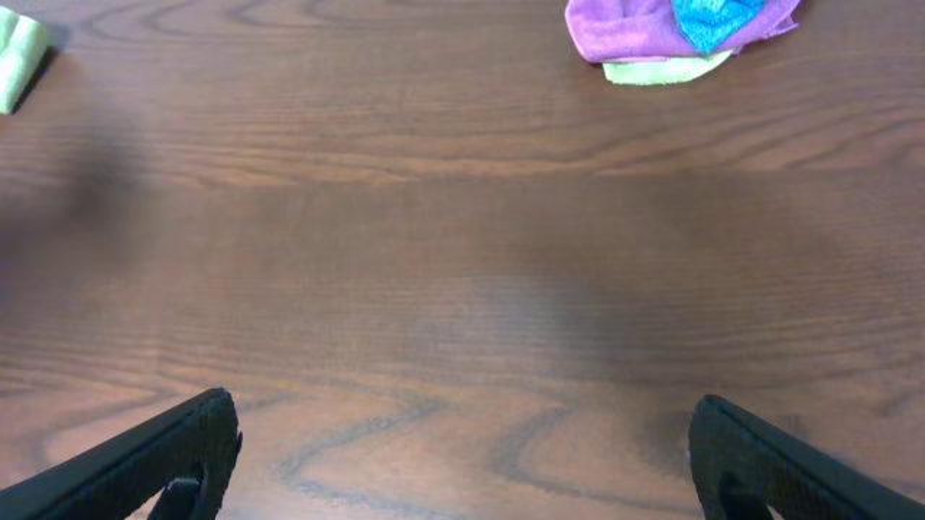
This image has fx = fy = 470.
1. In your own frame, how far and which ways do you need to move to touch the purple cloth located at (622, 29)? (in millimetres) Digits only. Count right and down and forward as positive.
[+134, -83, +361]
